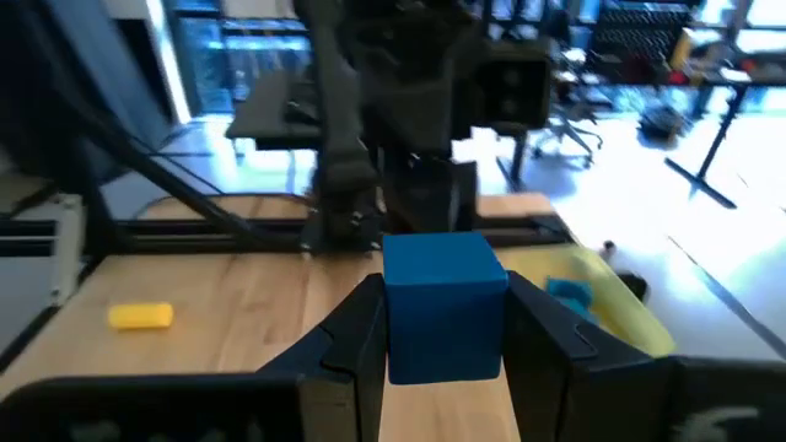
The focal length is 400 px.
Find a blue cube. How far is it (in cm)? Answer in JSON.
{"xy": [443, 306], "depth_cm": 9.3}
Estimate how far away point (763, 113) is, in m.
4.129
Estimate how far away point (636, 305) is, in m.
0.483
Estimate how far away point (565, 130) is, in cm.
327.0
